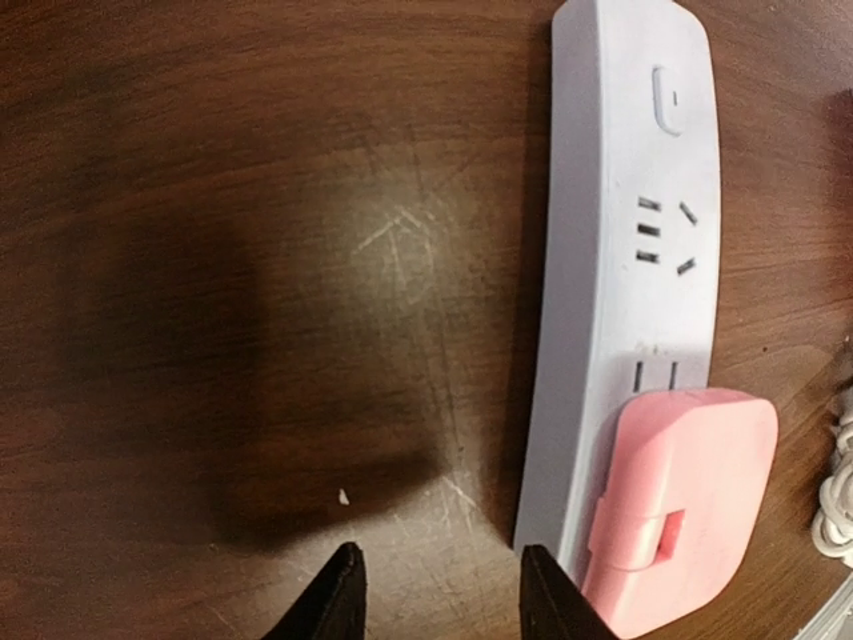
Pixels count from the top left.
> What's the hand-relative offset to the white power strip, in inches? Format: JSON Positive means right and up and forward.
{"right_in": 1.7, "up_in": 2.4, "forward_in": 1.2}
